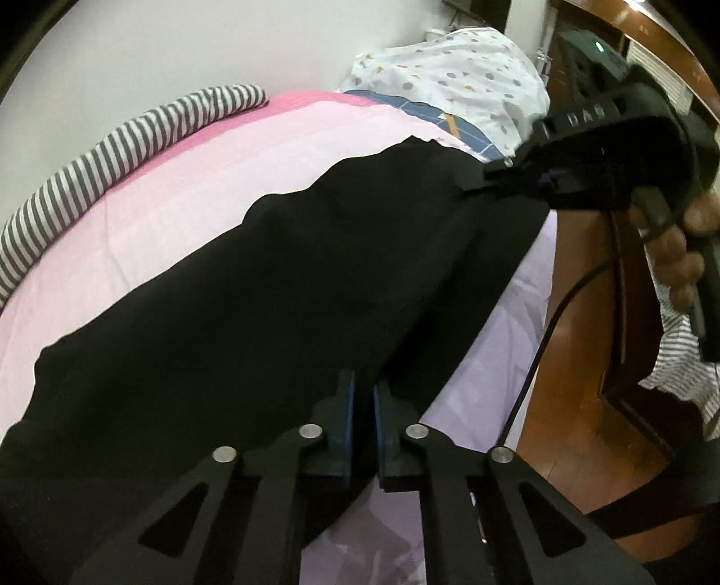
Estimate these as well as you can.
(1) What's the distance from my viewpoint to the point at [308, 466]?
Solution: ~2.6 inches
(2) Calculate the distance from the point at [277, 341] to the point at [127, 240].
Solution: ~8.8 inches
(3) What's the front-to-back distance from the point at [330, 470] to the point at [306, 392], relative to the camera?
Solution: ~2.6 inches
(4) distance from the point at [306, 392] to the point at [308, 466]?
Solution: ~2.6 inches
